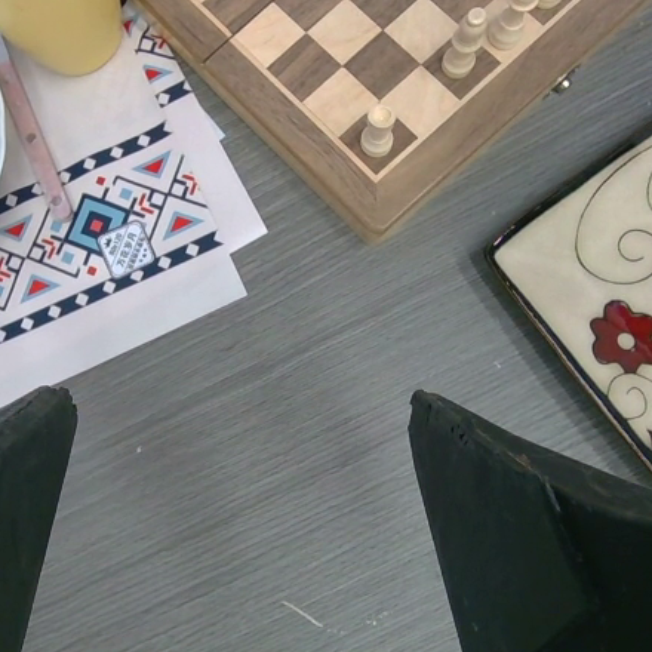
(1) To approach the pale pawn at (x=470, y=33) from the side facing the yellow cup, do I come in from the left or right, in the camera view?
Solution: left
(2) Would pushing the yellow cup to the left, as seen from the camera, move it toward the pale pawn?
Solution: no
